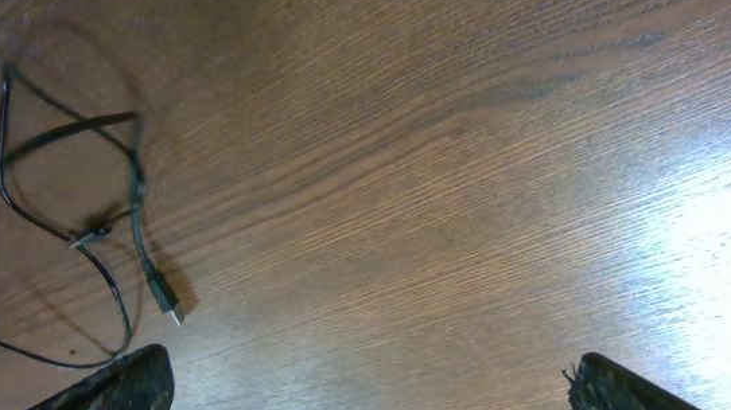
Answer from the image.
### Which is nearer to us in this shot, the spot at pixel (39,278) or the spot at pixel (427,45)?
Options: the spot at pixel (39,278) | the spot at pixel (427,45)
the spot at pixel (427,45)

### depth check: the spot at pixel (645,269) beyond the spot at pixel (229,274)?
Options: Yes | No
No

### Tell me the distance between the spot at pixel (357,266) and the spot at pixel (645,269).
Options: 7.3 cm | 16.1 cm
16.1 cm

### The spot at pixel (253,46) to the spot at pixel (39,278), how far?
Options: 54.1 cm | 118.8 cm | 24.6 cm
24.6 cm

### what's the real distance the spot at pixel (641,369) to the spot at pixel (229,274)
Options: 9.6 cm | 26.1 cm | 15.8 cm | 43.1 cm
26.1 cm

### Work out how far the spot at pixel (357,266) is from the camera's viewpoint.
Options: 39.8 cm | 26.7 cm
26.7 cm

